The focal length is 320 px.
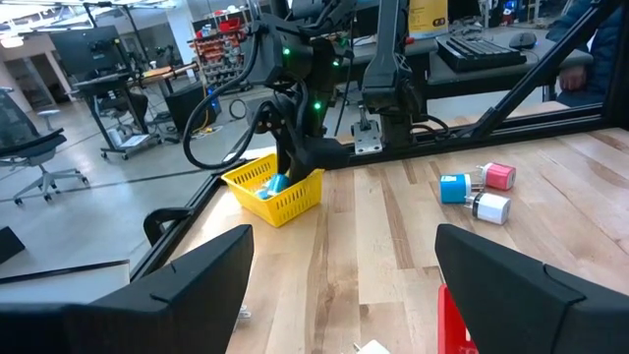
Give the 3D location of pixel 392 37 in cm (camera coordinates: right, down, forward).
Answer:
(11.6, -21.9, 49.0)

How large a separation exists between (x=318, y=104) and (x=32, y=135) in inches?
167.03

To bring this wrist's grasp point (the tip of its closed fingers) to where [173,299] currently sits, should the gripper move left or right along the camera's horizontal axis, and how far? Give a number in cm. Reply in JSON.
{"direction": "left", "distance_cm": 3.7}

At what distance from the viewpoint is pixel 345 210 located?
0.467 metres

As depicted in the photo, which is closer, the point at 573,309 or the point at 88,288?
the point at 573,309

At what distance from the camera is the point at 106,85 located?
3.654m

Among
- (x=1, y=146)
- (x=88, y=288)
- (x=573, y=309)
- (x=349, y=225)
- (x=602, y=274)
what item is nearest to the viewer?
(x=573, y=309)

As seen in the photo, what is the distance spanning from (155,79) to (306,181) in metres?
4.485

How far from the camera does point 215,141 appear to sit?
3834mm

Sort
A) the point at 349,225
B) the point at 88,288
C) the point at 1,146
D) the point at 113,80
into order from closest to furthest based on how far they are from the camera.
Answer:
the point at 88,288 < the point at 349,225 < the point at 1,146 < the point at 113,80

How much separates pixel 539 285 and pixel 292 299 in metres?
0.304

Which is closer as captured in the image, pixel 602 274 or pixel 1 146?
pixel 602 274

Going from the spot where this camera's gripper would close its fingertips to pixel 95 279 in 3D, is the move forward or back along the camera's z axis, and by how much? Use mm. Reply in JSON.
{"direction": "forward", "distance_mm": 59}

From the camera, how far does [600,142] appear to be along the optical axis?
48.9 centimetres

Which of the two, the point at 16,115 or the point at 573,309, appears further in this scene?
the point at 16,115

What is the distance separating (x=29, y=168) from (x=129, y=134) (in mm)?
1329

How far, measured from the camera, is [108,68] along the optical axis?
3703 mm

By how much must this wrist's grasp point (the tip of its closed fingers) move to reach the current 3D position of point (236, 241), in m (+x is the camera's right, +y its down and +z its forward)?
(-0.033, -0.002, -0.020)

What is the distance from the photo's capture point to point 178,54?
4844mm

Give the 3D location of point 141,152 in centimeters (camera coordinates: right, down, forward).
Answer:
(-229.8, -35.0, 412.0)

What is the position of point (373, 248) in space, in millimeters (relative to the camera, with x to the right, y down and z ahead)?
(68, 83, 384)

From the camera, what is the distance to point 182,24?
4.733 meters

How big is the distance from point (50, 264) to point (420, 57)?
2.695 m

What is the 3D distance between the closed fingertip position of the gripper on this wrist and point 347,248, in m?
0.293

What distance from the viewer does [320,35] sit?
15.35 inches

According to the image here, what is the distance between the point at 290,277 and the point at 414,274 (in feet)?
0.453

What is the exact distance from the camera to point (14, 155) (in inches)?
125.05
